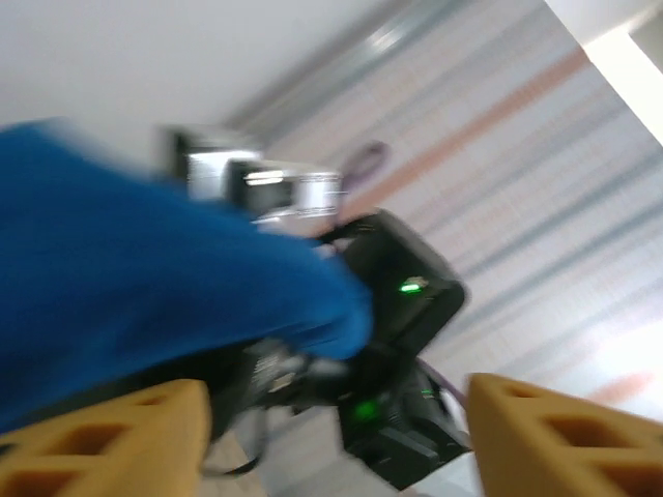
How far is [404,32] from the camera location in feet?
2.68

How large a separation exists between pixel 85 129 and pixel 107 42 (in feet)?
0.60

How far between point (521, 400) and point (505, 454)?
0.42 inches

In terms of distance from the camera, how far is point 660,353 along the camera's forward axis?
26.95 inches

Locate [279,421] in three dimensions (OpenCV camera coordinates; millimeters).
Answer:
(-98, 360, 821)

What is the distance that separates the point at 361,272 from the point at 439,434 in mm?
112

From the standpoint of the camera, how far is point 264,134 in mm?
862

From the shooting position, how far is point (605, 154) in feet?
2.38

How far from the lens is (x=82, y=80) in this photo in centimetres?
60.1

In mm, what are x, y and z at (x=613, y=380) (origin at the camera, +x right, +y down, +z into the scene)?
(498, 234, 694)

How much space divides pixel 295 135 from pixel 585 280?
0.62m

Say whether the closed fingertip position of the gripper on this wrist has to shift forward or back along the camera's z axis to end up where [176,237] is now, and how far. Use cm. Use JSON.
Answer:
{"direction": "forward", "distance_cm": 2.1}

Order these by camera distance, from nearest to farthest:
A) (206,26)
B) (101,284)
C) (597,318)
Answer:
(101,284)
(206,26)
(597,318)

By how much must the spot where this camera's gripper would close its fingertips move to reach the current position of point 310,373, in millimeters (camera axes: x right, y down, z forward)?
(-10, 32, 117)

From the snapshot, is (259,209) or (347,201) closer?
(259,209)

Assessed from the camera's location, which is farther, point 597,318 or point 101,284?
point 597,318

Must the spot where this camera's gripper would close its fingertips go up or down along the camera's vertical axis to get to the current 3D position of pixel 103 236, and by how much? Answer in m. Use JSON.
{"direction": "up", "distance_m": 0.037}

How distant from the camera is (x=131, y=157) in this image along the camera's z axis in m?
0.82

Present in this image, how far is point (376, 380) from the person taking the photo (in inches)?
9.19

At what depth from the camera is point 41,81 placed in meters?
0.57

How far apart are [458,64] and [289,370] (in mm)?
775

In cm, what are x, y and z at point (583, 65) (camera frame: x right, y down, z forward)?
(47.8, -33.6, 74.5)

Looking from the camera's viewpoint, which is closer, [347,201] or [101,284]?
[101,284]

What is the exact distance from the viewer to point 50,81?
57.4 cm

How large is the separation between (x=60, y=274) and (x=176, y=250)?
0.096 ft

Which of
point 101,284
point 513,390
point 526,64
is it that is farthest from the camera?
point 526,64

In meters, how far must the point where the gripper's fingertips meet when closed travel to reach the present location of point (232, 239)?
0.05
